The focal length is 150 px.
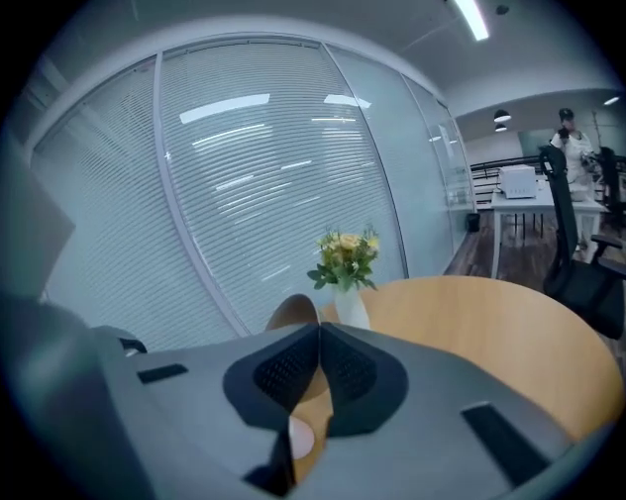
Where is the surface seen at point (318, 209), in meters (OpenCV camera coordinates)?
(0.026, -0.195, 0.701)

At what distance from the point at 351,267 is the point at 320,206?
0.473 meters

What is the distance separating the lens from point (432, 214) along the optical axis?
1.191 meters

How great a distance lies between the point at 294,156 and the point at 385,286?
703 millimetres

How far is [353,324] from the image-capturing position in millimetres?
336

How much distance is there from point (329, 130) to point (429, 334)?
97.2cm

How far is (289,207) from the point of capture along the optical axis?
643 millimetres

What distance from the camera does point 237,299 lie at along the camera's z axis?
0.586 meters

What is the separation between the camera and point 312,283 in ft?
2.396

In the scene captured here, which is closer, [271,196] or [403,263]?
[271,196]

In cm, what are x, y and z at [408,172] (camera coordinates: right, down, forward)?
(74.6, -61.0, 96.9)

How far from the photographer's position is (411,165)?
988 mm

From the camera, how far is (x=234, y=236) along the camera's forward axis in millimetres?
561

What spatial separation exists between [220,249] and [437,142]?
7.840 ft

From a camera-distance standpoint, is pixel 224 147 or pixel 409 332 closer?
pixel 409 332

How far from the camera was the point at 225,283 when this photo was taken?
0.561m

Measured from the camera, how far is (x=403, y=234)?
3.226ft

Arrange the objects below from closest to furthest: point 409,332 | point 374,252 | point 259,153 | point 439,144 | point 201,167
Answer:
point 374,252 → point 409,332 → point 201,167 → point 259,153 → point 439,144

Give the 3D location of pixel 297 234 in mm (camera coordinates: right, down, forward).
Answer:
(-70, -72, 673)

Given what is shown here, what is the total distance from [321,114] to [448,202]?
176.4cm

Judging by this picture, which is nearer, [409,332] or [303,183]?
[409,332]

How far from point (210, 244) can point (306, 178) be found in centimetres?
50.2

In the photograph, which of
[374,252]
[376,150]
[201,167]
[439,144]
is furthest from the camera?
[439,144]
